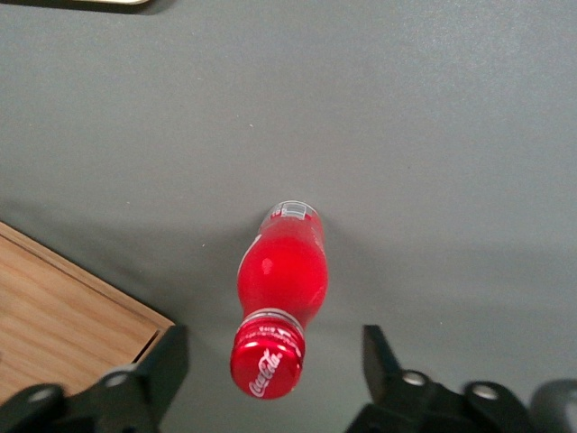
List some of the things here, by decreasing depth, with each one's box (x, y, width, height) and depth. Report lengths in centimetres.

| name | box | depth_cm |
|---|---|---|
| wooden box | [0, 223, 172, 181] | 24.7 |
| red coca-cola bottle | [230, 201, 98, 198] | 17.3 |

